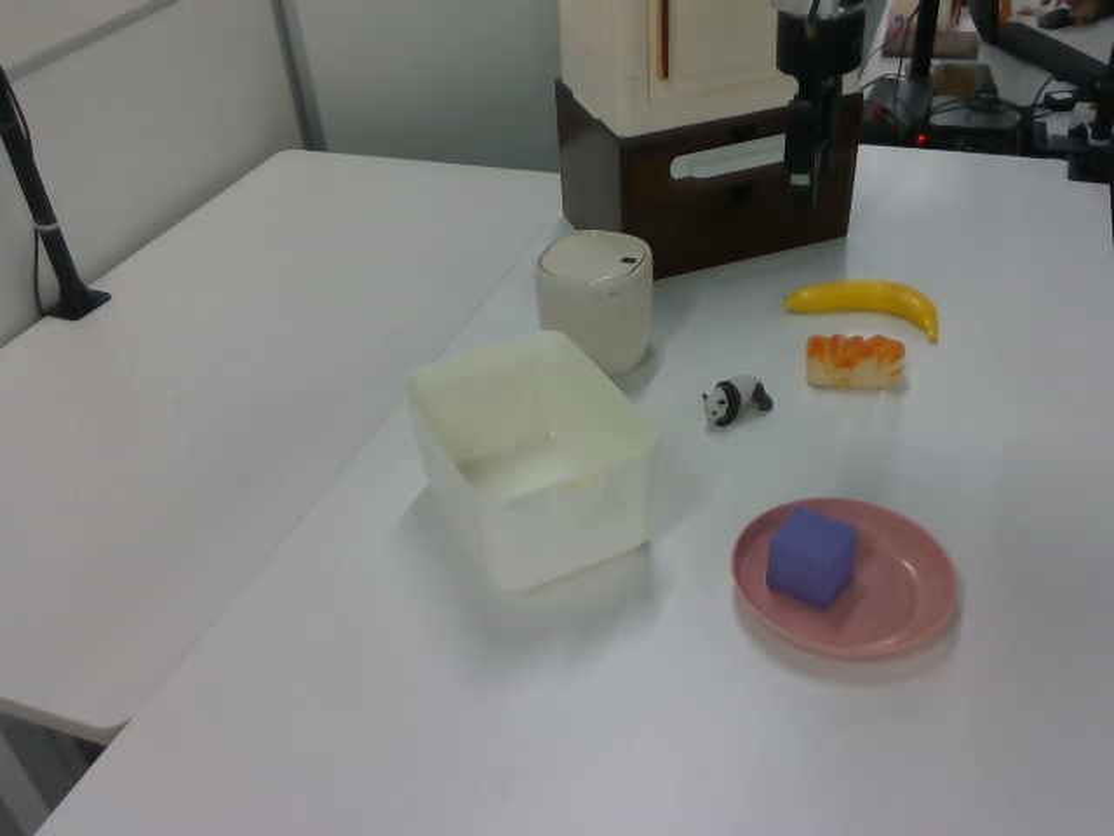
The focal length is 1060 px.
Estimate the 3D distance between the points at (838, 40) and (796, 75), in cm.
4.5
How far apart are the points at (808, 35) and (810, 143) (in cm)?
9.0
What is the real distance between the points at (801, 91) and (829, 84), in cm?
4.0
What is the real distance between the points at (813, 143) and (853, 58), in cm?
8.1
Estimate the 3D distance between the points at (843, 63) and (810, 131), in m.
0.07
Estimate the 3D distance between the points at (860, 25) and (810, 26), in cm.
4.5
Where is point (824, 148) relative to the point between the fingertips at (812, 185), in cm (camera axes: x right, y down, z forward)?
1.7, -4.0, 2.0
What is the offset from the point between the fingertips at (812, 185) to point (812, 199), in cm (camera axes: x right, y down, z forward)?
-1.1, 2.2, -4.4
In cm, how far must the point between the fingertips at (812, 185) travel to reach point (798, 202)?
5.5
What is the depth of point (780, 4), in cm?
90.4
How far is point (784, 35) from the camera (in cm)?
92.3
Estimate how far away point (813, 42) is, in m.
0.91
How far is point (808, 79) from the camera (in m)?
0.93
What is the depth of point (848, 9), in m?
0.90
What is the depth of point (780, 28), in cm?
92.7
